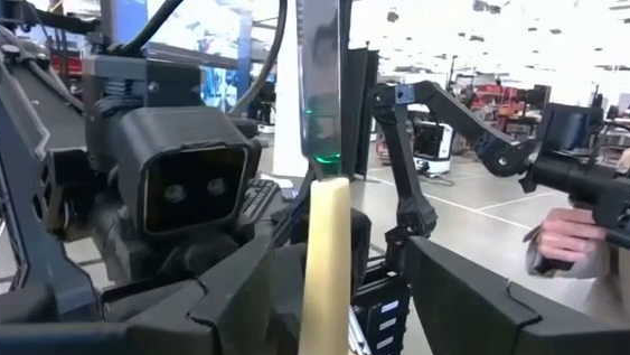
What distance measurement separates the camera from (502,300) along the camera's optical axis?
0.066 metres

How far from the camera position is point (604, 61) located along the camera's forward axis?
399.9 cm

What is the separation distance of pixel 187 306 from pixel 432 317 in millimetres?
59

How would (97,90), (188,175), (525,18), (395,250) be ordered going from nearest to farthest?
1. (188,175)
2. (97,90)
3. (395,250)
4. (525,18)

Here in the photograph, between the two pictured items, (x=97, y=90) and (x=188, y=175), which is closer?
(x=188, y=175)

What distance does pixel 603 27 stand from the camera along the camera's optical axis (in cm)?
397.9

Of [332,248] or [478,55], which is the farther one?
[478,55]

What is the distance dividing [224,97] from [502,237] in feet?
9.646

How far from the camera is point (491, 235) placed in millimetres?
3190

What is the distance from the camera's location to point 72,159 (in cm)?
21.4

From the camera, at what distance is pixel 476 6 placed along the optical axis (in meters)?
4.748

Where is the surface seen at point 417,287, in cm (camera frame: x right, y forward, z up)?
(2.7, 9.7, -2.9)

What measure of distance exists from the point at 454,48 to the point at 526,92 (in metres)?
1.081

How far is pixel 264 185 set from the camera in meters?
1.045

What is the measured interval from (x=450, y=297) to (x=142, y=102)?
171 millimetres

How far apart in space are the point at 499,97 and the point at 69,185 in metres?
5.354

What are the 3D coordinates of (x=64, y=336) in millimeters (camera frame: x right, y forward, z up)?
(-25, 35, -16)

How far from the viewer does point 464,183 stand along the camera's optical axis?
15.928ft

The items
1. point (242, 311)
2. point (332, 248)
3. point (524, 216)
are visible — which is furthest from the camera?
point (524, 216)

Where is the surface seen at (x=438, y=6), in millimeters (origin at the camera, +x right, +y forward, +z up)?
(1642, 4907, 2288)

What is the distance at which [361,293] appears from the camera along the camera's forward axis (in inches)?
25.82

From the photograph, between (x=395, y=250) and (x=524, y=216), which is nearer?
(x=395, y=250)

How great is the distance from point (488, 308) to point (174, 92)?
0.184 metres
